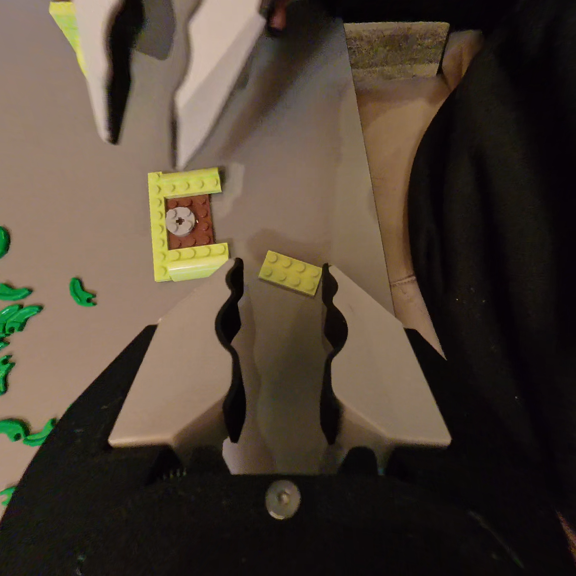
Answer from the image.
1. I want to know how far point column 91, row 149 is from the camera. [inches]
About 7 in.
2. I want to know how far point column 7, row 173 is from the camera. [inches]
About 7 in.
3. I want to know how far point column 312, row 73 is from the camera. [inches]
About 8 in.
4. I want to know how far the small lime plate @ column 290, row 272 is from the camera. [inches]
About 6 in.
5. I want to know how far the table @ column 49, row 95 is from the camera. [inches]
About 7 in.
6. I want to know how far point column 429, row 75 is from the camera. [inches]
About 10 in.
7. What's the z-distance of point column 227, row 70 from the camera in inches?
About 5 in.
